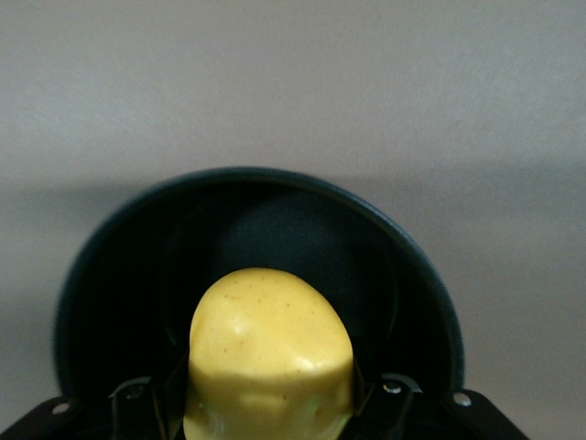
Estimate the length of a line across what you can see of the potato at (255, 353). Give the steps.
Real span ≈ 6.3 cm
Edges: (189, 353), (352, 353)
Span in pixels = 352 - 189 = 163 px
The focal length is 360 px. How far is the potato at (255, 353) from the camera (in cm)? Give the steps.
Distance from the camera = focal length * real span / span in pixels = 360 * 6.3 / 163 = 13.9 cm
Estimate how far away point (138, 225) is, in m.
0.167
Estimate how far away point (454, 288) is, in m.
0.212
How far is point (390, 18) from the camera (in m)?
0.190
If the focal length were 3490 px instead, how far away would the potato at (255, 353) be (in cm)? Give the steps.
Distance from the camera = focal length * real span / span in pixels = 3490 * 6.3 / 163 = 134.9 cm
